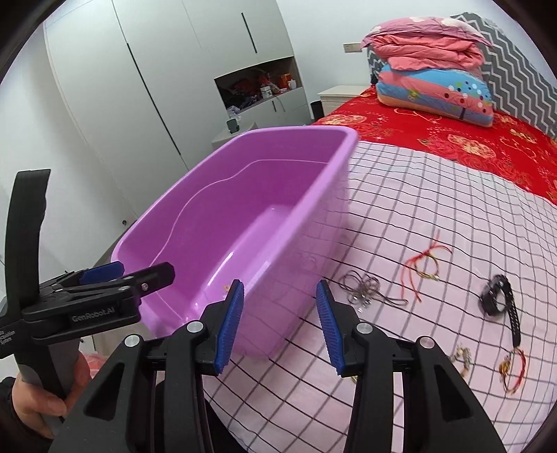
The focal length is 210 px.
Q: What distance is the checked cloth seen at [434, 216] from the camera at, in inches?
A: It's 14.0 in away.
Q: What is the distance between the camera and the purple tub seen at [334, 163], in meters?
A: I'd estimate 0.224 m.
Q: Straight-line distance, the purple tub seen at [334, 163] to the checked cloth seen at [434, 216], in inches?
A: Straight line: 11.6 in.
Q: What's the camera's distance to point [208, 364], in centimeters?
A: Point [208, 364] sits about 6.5 cm away.
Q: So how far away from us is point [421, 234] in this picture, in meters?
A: 0.340 m, roughly.
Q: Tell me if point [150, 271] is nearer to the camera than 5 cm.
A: no
